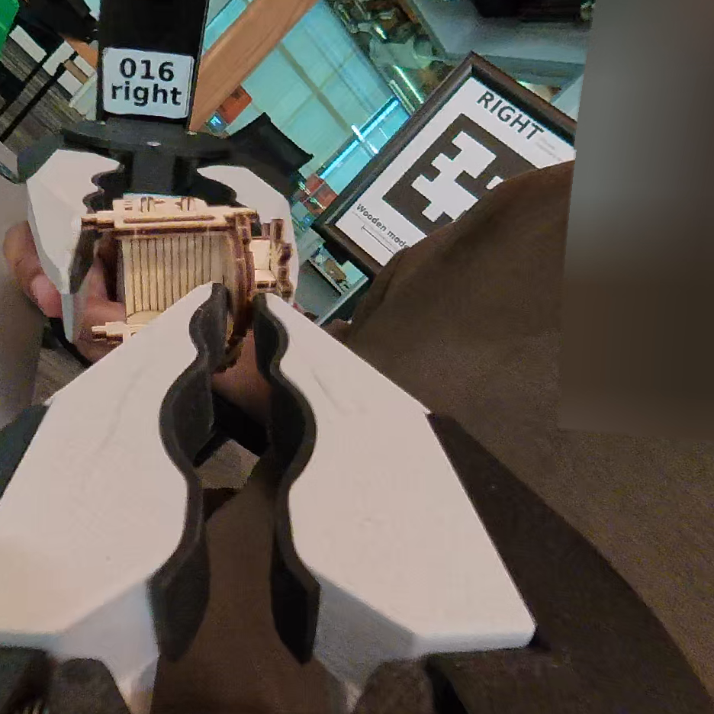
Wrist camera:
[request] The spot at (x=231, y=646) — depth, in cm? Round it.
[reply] The spot at (x=231, y=646) sits 21 cm from the camera.
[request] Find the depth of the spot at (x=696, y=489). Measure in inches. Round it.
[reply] Looking through the camera, the spot at (x=696, y=489) is about 8 in away.
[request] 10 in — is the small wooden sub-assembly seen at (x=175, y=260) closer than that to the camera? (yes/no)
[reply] Yes.
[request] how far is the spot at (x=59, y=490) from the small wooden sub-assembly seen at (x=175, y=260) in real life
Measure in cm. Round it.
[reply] Measured in 3D, the distance from the small wooden sub-assembly seen at (x=175, y=260) to the spot at (x=59, y=490) is 8 cm.
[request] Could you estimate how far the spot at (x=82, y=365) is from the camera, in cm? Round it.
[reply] From the lens, the spot at (x=82, y=365) is about 33 cm away.
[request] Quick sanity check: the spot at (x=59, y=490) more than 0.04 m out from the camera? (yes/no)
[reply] Yes.
